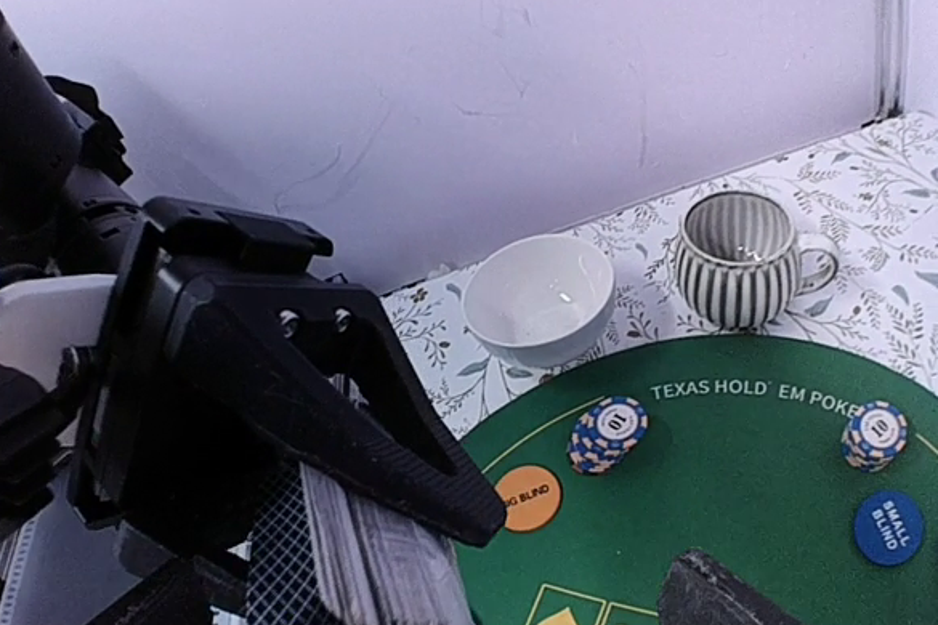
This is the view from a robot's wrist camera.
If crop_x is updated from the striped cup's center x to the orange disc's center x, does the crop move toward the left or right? Left
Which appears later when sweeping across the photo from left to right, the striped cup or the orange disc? The striped cup
